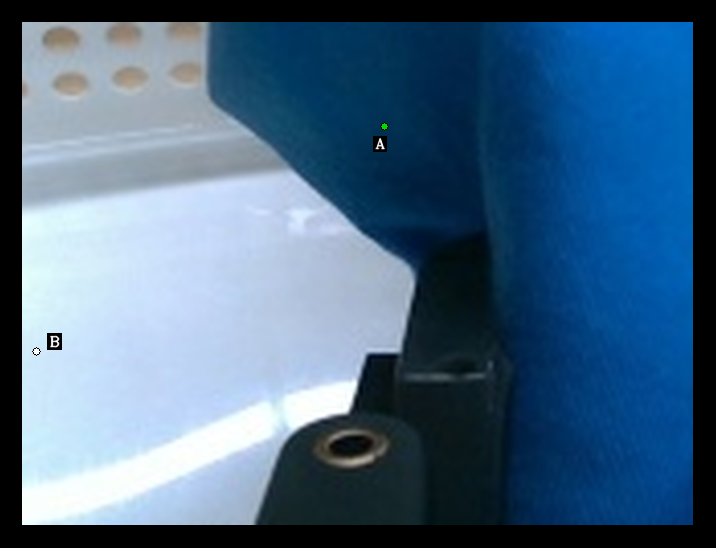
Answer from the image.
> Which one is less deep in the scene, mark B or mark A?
Mark A
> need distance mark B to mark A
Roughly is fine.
6 inches
